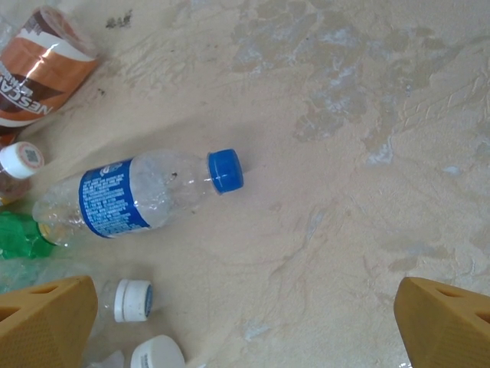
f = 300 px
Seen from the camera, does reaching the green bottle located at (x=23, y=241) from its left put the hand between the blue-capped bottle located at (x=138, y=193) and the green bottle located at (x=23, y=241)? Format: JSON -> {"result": "no"}
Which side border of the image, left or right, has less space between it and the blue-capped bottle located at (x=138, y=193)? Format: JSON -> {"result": "left"}
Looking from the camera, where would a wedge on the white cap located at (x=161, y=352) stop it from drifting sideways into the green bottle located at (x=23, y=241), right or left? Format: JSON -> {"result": "left"}
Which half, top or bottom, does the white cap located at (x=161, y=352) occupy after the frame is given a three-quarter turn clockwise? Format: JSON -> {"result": "bottom"}
